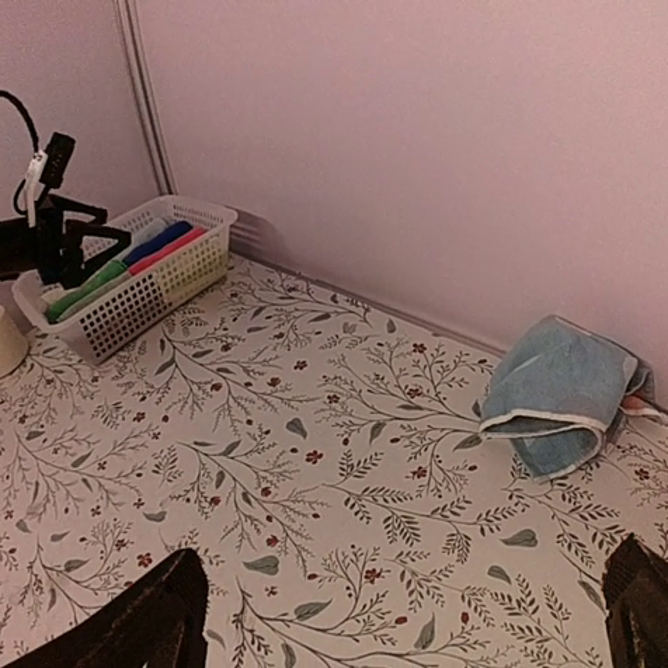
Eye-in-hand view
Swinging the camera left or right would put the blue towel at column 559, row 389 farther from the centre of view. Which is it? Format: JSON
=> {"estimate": "left"}
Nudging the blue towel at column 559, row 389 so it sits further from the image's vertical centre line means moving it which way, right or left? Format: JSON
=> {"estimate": "right"}
